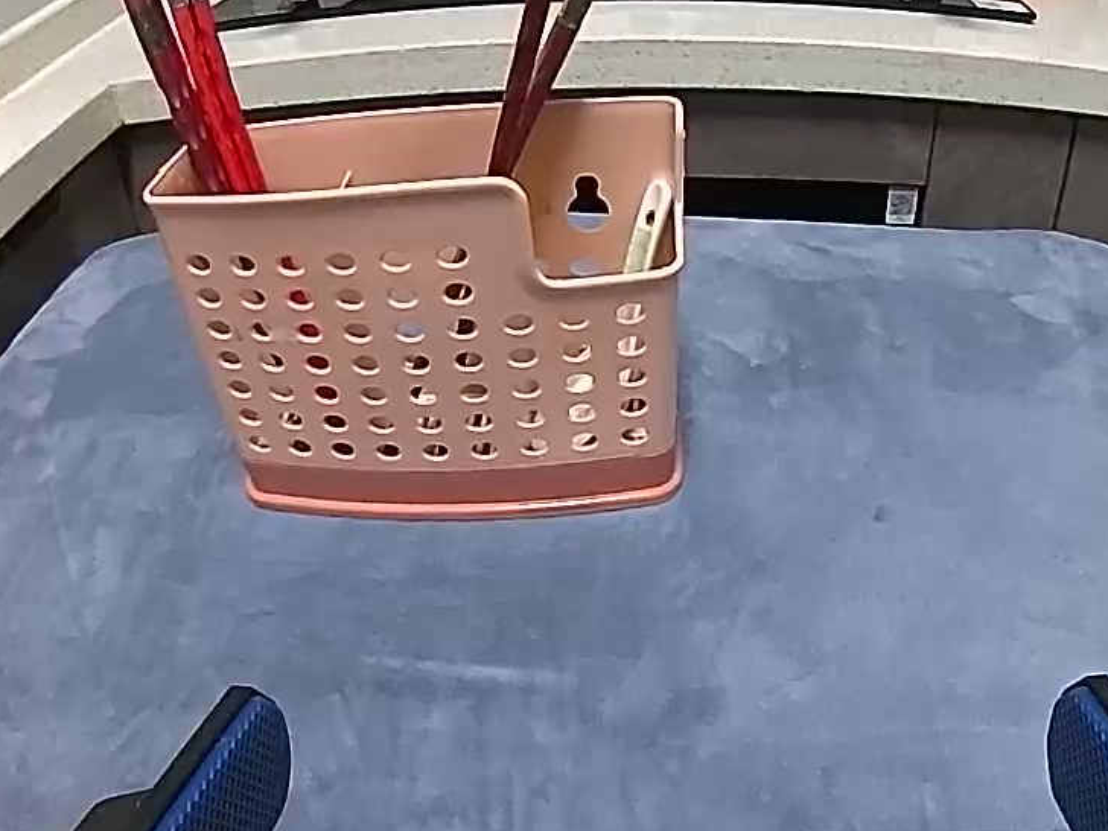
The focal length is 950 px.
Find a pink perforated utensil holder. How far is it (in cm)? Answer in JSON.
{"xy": [423, 335], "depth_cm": 31.5}
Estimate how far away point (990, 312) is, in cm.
47.2
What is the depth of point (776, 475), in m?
0.387
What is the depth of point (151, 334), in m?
0.465
